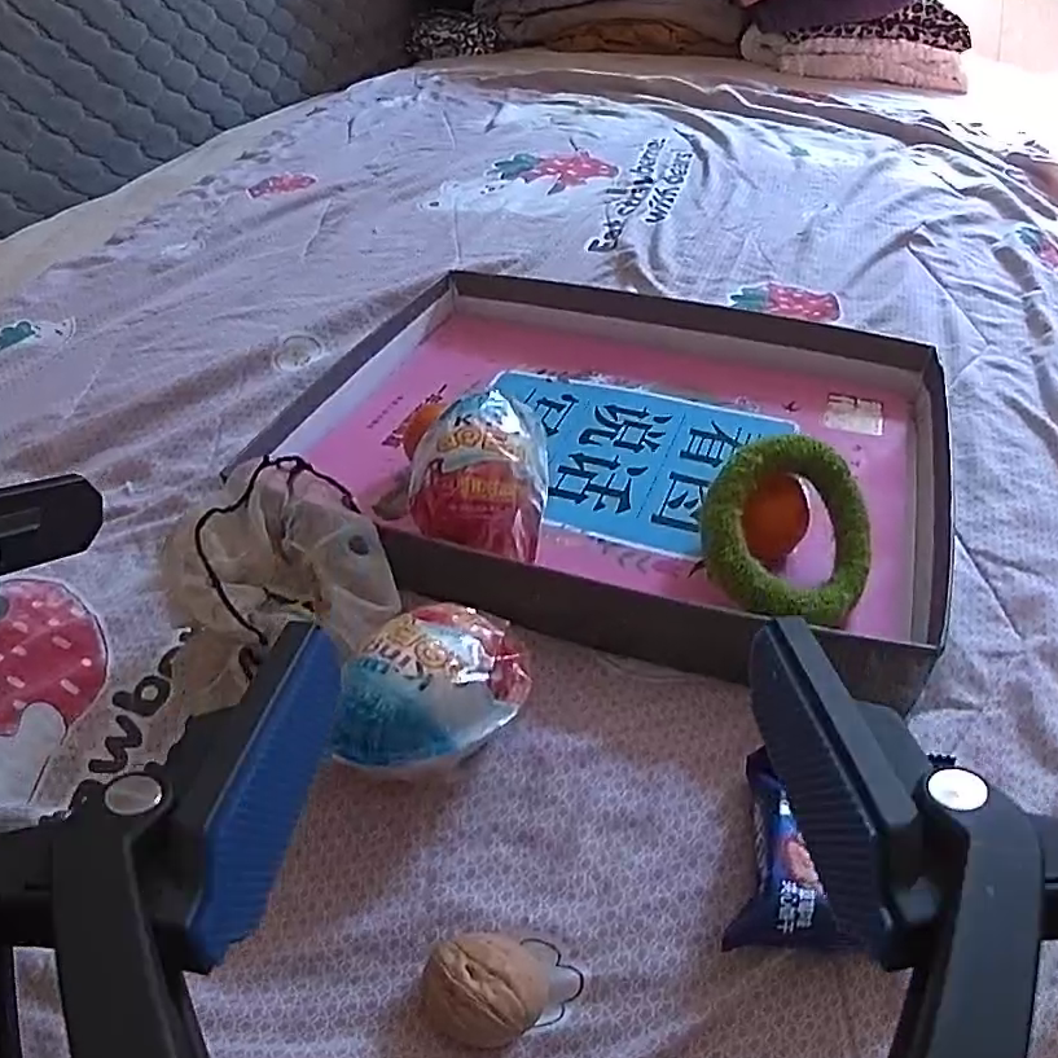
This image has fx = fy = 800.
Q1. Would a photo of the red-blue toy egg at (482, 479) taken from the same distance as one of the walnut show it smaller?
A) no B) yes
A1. A

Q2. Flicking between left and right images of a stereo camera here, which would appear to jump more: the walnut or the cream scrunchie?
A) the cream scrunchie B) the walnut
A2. B

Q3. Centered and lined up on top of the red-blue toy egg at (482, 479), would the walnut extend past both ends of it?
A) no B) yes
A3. A

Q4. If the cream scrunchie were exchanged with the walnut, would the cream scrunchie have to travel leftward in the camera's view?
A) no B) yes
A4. A

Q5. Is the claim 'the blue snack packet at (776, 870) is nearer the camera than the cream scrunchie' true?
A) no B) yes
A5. B

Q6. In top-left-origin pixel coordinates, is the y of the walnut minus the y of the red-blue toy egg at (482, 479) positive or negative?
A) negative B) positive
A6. B

